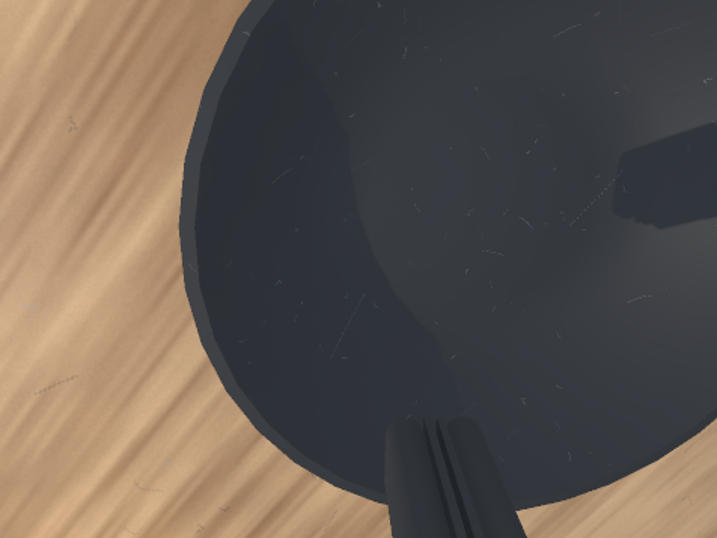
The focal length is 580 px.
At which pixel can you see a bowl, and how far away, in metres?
[505,198], 0.157 metres

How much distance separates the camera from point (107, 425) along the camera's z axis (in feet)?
0.546

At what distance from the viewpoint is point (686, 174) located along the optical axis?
0.154 meters

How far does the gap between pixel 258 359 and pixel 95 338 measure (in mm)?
54

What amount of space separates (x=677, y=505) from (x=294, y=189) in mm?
190

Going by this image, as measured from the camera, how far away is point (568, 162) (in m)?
0.156

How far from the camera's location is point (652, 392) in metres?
0.160

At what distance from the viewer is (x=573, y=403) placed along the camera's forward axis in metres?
0.165

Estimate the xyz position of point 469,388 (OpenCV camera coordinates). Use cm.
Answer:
(3.2, 3.5, 16.8)

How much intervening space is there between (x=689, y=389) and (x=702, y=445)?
0.231 feet

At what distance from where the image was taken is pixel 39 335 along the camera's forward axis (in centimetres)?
15.3

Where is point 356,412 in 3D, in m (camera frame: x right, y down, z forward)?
(-0.001, 0.038, 0.153)

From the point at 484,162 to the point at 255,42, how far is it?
0.071m

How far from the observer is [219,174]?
0.115 meters

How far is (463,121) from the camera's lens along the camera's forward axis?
0.485 feet
